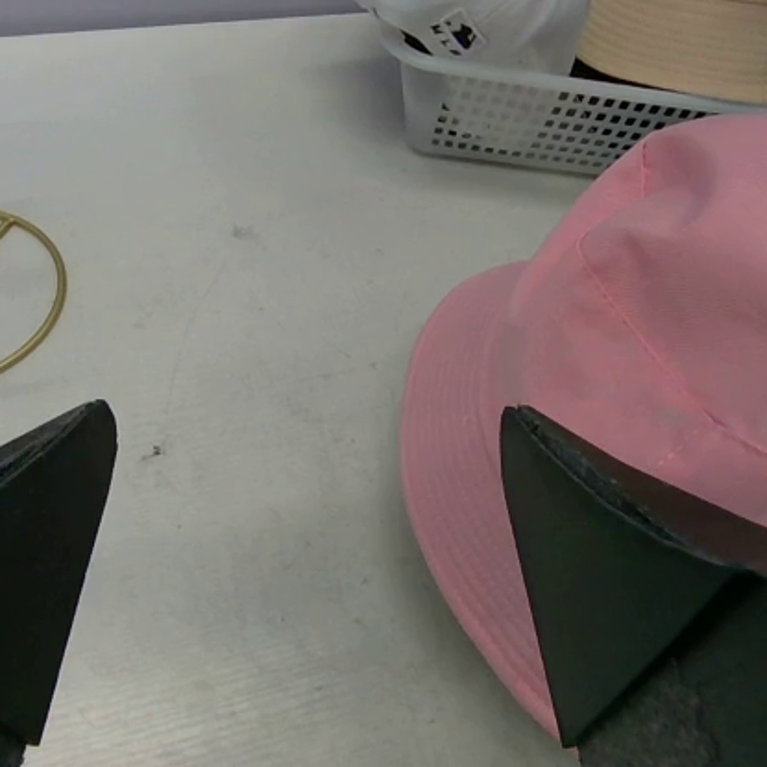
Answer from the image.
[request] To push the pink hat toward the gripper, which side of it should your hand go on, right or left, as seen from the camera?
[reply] right
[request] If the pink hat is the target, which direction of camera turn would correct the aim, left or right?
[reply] right
